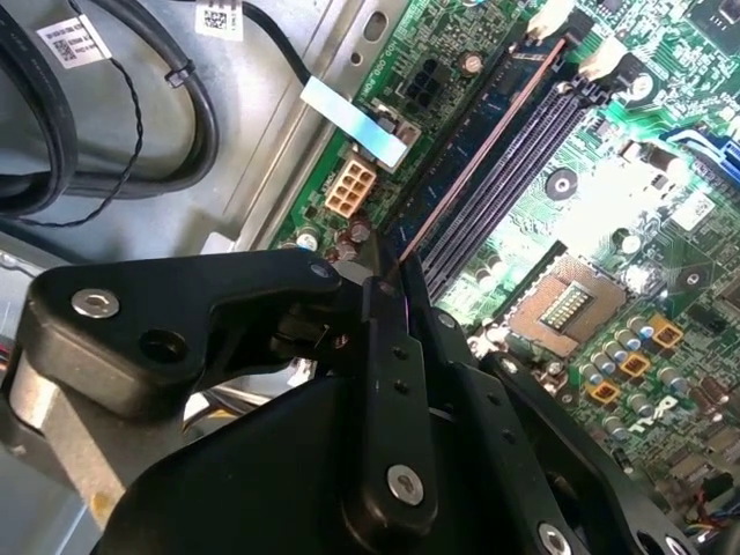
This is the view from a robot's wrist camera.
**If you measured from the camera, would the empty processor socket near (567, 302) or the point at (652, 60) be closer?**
the point at (652, 60)

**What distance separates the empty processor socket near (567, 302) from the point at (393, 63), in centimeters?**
11.7 centimeters or so.

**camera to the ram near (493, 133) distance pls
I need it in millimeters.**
It's about 130 millimeters away.

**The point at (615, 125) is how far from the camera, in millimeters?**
157 millimeters or so.

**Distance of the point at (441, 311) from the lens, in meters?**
Around 0.133 meters.

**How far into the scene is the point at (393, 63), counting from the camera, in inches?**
5.7 inches, roughly.

